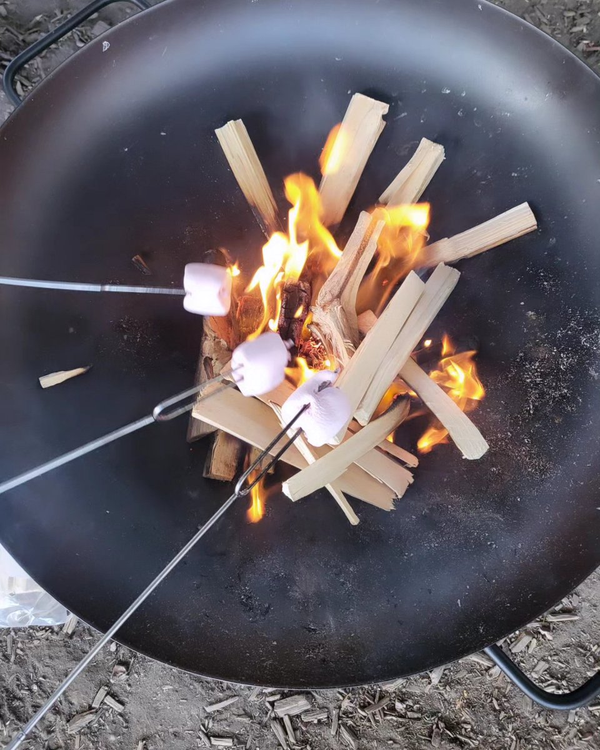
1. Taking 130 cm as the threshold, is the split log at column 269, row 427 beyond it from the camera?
No.
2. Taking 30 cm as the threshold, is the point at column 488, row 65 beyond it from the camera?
Yes.
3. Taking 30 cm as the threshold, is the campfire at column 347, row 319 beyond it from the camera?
Yes.
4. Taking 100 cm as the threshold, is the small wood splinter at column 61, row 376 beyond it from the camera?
No.
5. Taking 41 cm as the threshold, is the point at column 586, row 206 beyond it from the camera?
Yes.
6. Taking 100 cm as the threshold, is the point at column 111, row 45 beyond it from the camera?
No.
